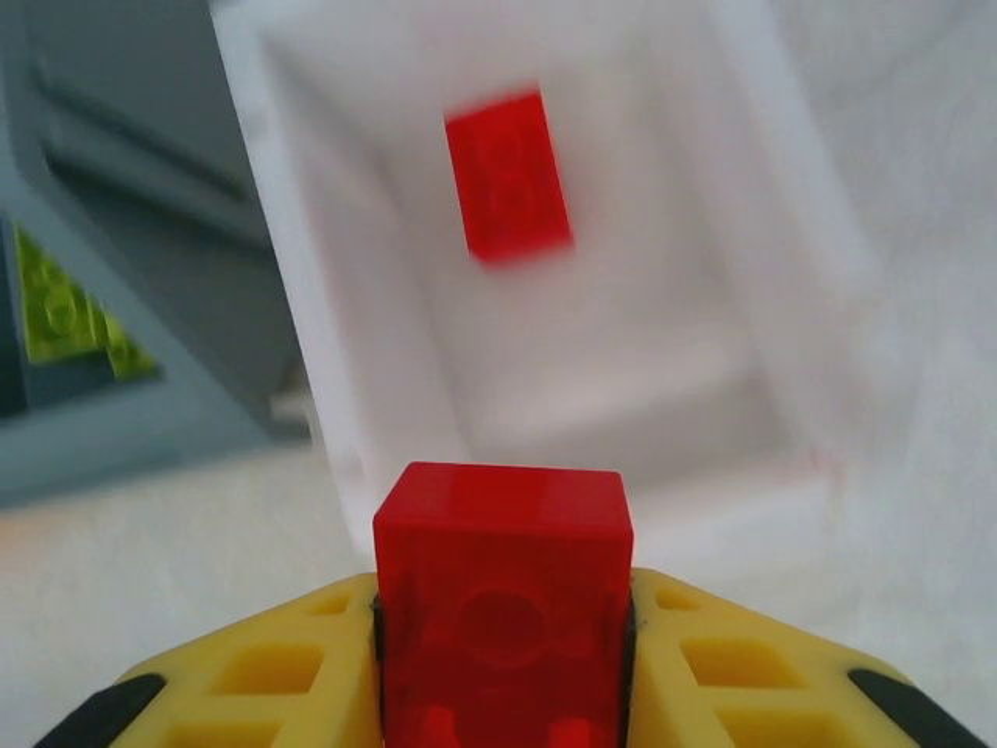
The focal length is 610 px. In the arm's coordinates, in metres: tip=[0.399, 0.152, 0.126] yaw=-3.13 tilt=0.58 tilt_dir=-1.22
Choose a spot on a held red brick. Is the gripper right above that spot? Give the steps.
Held red brick: at (500, 544)
Where the gripper would land: (501, 606)
Error right in the image: about 0.005 m
Error up in the image: about 0.013 m
Image right, in the arm's axes = (cos(yaw), sin(yaw)) = (cos(-3.13), sin(-3.13)) = (-1.000, -0.012)
Image up, in the arm's axes = (-sin(yaw), cos(yaw)) = (0.012, -1.000)
Move = error right * image right + error up * image up = 0.005 * (-1.000, -0.012) + 0.013 * (0.012, -1.000) = (-0.005, -0.013) m
Target = tip + move = (0.399, 0.152) + (-0.005, -0.013) = (0.394, 0.139) m
Distance to move = sqrt((-0.005)^2 + (-0.013)^2) = 0.014 m
Lined up (within 0.02 m)? 0.014 < 0.02, so yes
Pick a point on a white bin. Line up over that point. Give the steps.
White bin: at (732, 232)
Where the gripper would land: (501, 606)
Error right in the image: about 0.054 m
Error up in the image: about 0.088 m
Image right, in the arm's axes = (cos(yaw), sin(yaw)) = (cos(-3.13), sin(-3.13)) = (-1.000, -0.012)
Image up, in the arm's axes = (-sin(yaw), cos(yaw)) = (0.012, -1.000)
Move = error right * image right + error up * image up = 0.054 * (-1.000, -0.012) + 0.088 * (0.012, -1.000) = (-0.053, -0.089) m
Target = tip + move = (0.399, 0.152) + (-0.053, -0.089) = (0.346, 0.063) m
Distance to move = sqrt((-0.053)^2 + (-0.089)^2) = 0.104 m
Lined up before the move (within 0.02 m)? 0.104 >= 0.02, so no
